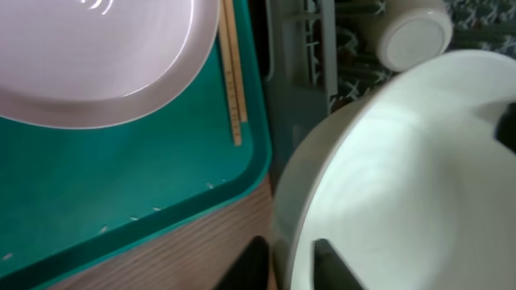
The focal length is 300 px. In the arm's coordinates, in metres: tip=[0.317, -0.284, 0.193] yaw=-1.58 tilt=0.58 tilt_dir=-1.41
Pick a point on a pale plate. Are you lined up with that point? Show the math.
Pale plate: at (104, 39)
Spot straight below the gripper: (162, 113)
Error right in the picture ~ -0.032 m
Error up in the picture ~ 0.060 m
Picture right, in the arm's axes = (cos(yaw), sin(yaw)) = (cos(-1.58), sin(-1.58)) = (-0.009, -1.000)
Picture up, in the arm's axes = (-sin(yaw), cos(yaw)) = (1.000, -0.009)
Move = error right * picture right + error up * picture up = -0.032 * (-0.009, -1.000) + 0.060 * (1.000, -0.009) = (0.060, 0.031) m
Target = tip + move = (0.317, -0.284) + (0.060, 0.031) = (0.377, -0.253) m
Length of the move = sqrt(0.060**2 + 0.031**2) = 0.068 m
Lined up (within 0.02 m)? 0.068 >= 0.02, so no
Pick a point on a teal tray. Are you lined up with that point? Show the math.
Teal tray: at (100, 188)
Spot straight below the gripper: (162, 113)
Error right in the picture ~ -0.055 m
Error up in the picture ~ -0.056 m
Picture right, in the arm's axes = (cos(yaw), sin(yaw)) = (cos(-1.58), sin(-1.58)) = (-0.009, -1.000)
Picture up, in the arm's axes = (-sin(yaw), cos(yaw)) = (1.000, -0.009)
Move = error right * picture right + error up * picture up = -0.055 * (-0.009, -1.000) + (-0.056) * (1.000, -0.009) = (-0.056, 0.056) m
Target = tip + move = (0.317, -0.284) + (-0.056, 0.056) = (0.261, -0.228) m
Length of the move = sqrt((-0.056)**2 + 0.056**2) = 0.079 m
Lined up (within 0.02 m)? 0.079 >= 0.02, so no
